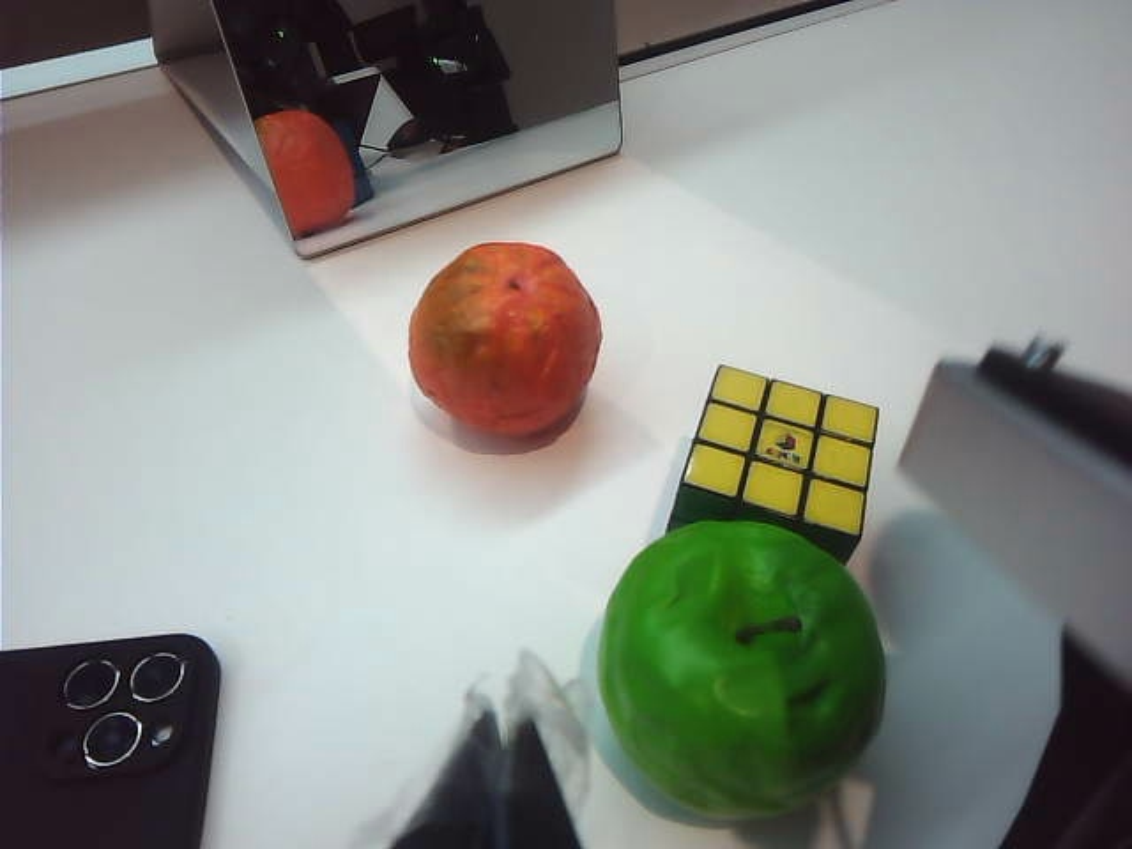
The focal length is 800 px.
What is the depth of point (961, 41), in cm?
58.5
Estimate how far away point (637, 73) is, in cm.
52.7
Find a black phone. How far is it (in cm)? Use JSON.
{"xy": [89, 734], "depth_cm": 23.7}
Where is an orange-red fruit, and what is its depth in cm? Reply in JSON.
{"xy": [504, 336], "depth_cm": 28.2}
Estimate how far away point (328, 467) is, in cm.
31.6
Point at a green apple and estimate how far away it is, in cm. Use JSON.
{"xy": [743, 687], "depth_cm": 19.8}
